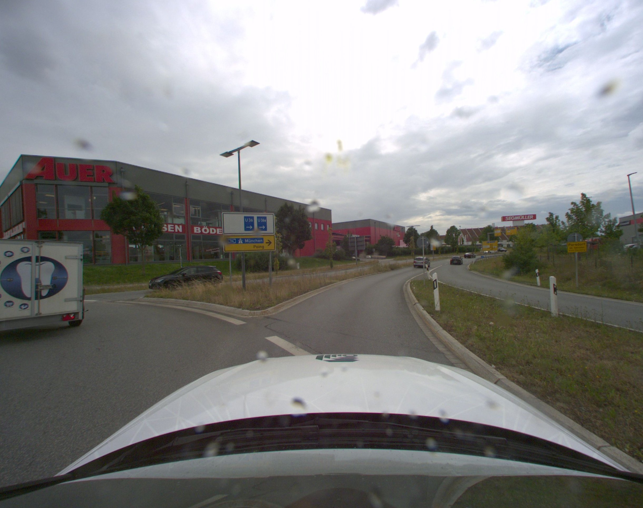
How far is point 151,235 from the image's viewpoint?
23.5m

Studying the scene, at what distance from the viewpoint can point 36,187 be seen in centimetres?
2626

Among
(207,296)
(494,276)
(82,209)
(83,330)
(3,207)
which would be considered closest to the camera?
(83,330)

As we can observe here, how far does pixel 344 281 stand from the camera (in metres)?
18.2

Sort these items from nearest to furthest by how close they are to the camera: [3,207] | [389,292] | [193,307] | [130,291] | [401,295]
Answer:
[193,307]
[401,295]
[389,292]
[130,291]
[3,207]

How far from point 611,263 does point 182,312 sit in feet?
88.5

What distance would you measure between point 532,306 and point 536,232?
117ft

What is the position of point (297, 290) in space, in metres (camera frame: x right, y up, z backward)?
(-1.08, -1.62, -11.61)

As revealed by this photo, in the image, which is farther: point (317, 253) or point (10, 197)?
point (317, 253)

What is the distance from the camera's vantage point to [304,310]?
317 inches

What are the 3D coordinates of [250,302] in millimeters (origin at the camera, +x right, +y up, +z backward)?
(-2385, -1619, -8715)

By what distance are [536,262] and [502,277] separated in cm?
610

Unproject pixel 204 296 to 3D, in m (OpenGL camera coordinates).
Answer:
(-4.66, -1.68, -10.41)

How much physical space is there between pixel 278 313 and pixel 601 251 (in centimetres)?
3349

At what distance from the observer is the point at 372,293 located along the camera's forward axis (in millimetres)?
11618

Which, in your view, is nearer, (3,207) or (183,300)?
(183,300)

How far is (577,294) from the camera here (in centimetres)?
1119

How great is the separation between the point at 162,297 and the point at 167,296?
0.25 meters

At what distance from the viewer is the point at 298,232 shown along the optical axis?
38590 millimetres

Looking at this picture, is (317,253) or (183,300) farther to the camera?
(317,253)

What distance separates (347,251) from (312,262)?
1394 centimetres

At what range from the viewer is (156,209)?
24565 mm

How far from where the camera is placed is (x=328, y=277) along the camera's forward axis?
62.0ft
